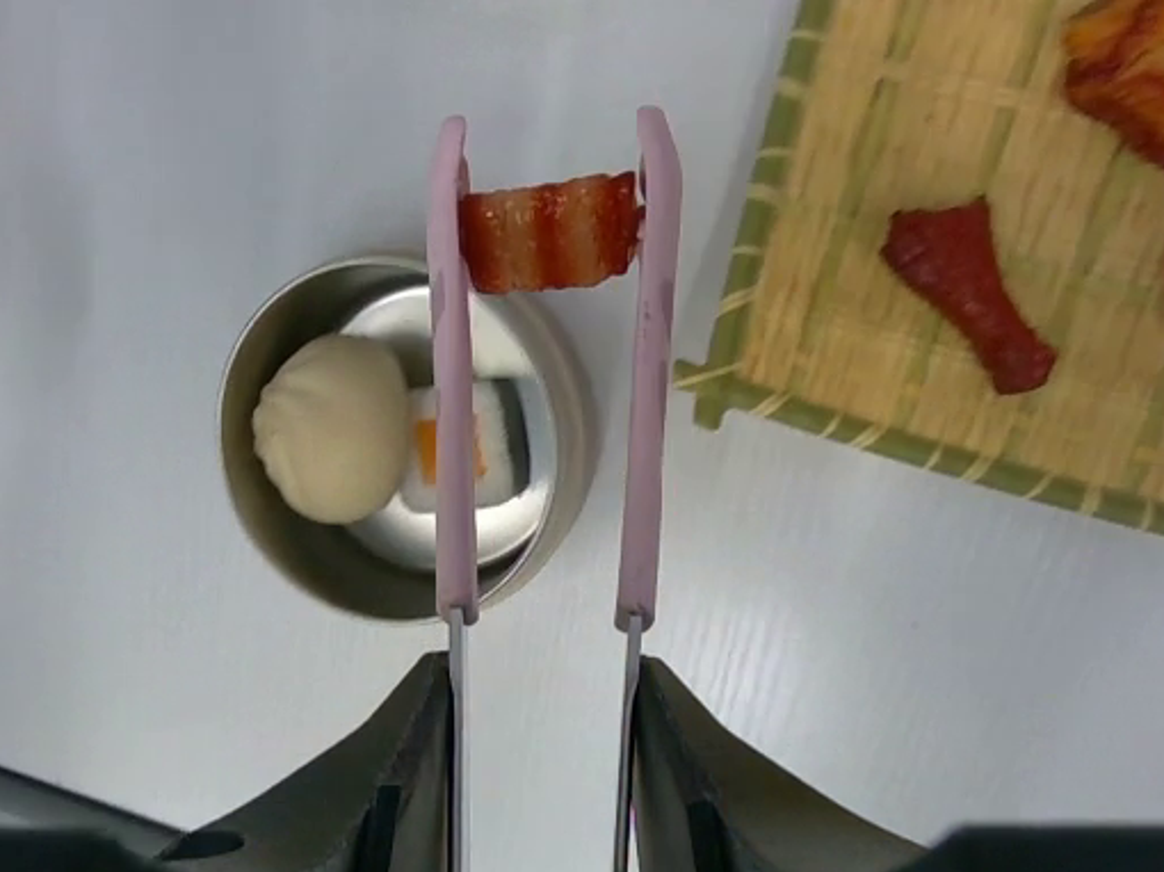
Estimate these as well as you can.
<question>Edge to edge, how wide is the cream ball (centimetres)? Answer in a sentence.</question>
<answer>A gripper closing on the cream ball needs an opening of about 4.8cm.</answer>
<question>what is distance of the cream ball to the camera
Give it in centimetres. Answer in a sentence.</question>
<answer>The camera depth at the cream ball is 26.3cm.</answer>
